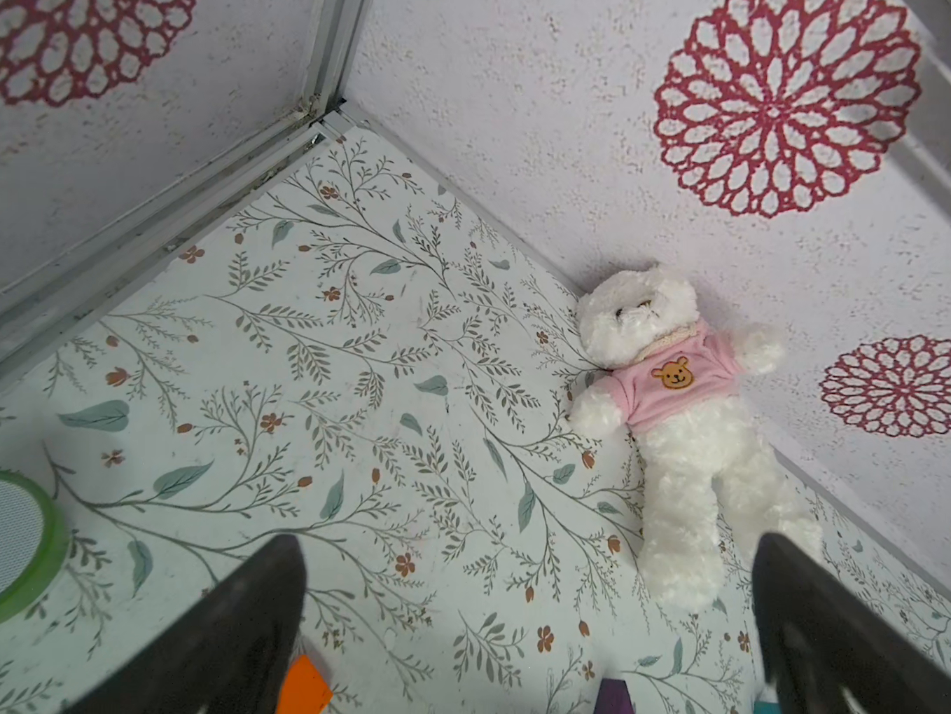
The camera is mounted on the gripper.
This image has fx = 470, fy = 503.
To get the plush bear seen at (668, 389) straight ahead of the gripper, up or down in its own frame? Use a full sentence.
For pointing at the plush bear seen at (668, 389), the required vertical shift in gripper coordinates is down.

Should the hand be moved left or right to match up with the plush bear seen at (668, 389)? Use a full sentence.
From the hand's current position, the plush bear seen at (668, 389) is to the right.

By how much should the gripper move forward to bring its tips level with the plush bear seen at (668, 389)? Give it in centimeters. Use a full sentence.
In the pointing direction, the distance still to close between the jaws and the plush bear seen at (668, 389) is 31.0 centimeters.

